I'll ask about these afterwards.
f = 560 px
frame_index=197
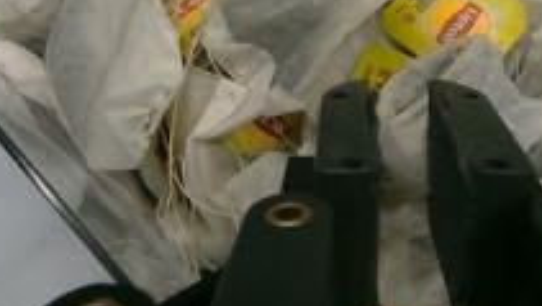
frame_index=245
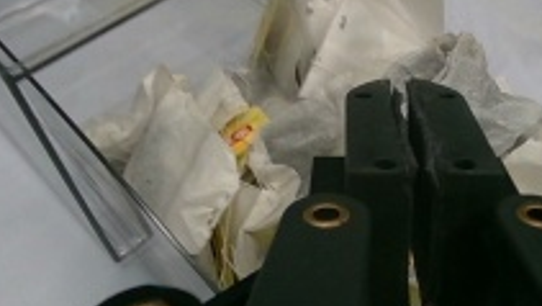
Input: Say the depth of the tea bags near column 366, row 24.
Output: 20.2cm
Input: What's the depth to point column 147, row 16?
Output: 21.7cm
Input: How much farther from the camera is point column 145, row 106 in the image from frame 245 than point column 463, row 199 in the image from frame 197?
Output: 12.7cm
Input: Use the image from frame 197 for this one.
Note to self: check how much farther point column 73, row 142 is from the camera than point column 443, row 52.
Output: 3.8cm
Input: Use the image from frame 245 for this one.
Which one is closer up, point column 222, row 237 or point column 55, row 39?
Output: point column 55, row 39
